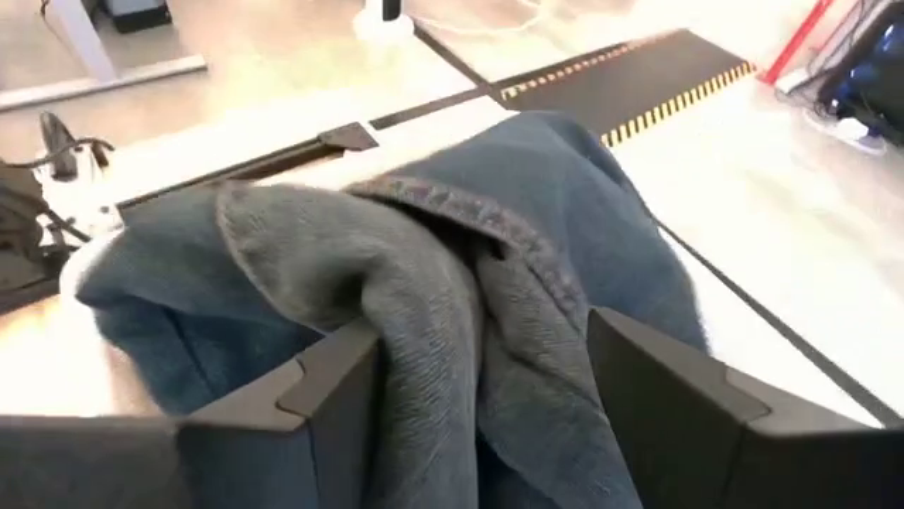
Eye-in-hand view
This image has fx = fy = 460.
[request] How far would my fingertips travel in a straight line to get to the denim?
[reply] 2.5 cm
